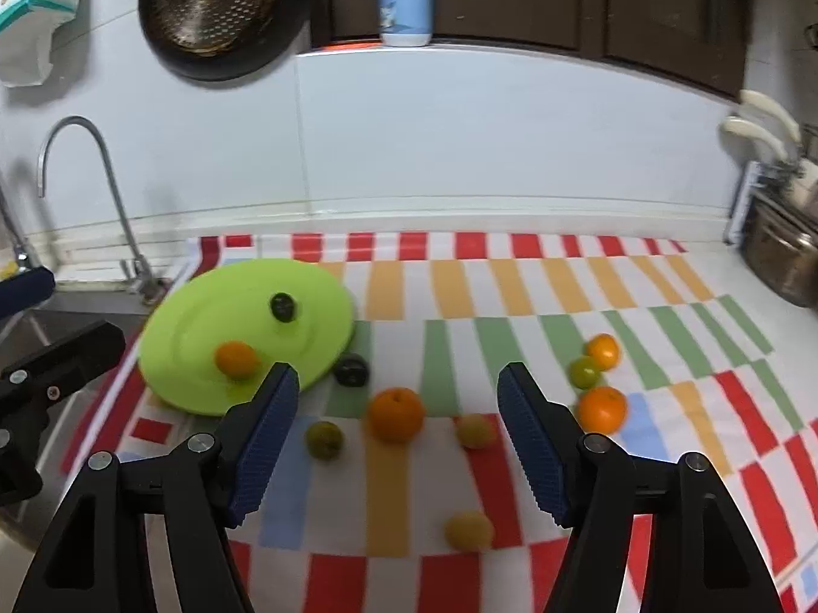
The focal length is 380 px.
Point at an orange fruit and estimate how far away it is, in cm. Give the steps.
Position in the image: (397, 412)
Edges: (367, 415), (425, 415)
Size in the image = 425 - 367 = 58 px
Actual size ≈ 4.0 cm
Depth = focal length * actual size / size in the image = 380 * 4.0 / 58 = 26.2 cm
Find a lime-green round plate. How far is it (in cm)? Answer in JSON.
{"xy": [222, 305], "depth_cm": 37.4}
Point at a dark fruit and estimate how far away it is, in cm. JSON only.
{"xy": [350, 371], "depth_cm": 28.6}
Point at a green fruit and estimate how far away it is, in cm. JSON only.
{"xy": [323, 437], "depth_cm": 23.0}
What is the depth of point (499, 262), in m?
0.45
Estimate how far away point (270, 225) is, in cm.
46.2
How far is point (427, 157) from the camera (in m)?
0.44
